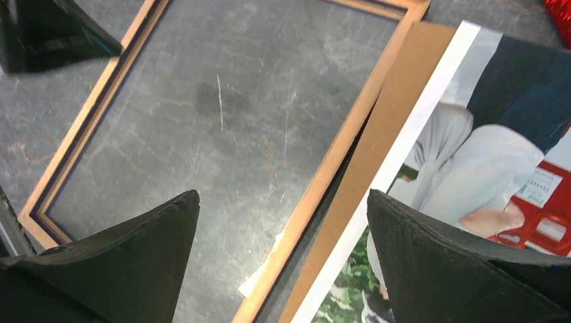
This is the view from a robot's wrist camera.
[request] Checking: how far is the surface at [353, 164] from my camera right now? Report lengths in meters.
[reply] ~0.246 meters
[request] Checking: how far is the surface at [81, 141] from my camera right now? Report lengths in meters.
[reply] ~0.388 meters
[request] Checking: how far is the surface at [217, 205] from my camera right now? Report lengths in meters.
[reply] ~0.317 meters
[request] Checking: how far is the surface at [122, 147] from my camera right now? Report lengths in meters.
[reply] ~0.374 meters
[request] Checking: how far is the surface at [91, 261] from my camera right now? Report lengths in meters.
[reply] ~0.068 meters
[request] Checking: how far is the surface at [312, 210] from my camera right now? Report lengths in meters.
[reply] ~0.271 meters
